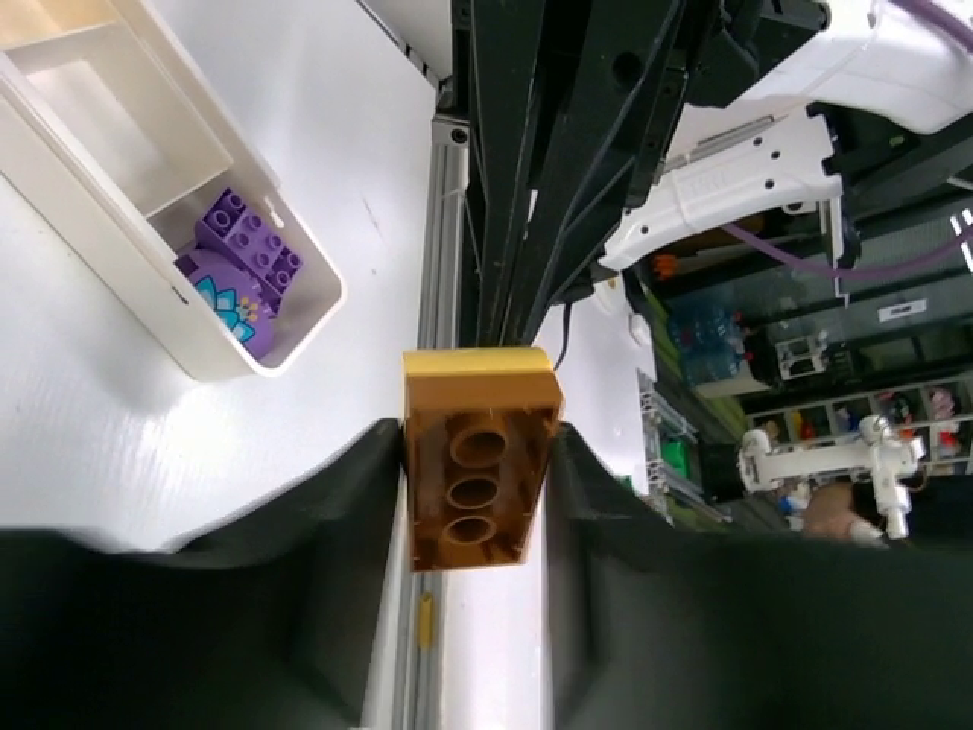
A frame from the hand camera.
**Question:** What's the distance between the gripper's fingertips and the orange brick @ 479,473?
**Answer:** 1.6 cm.

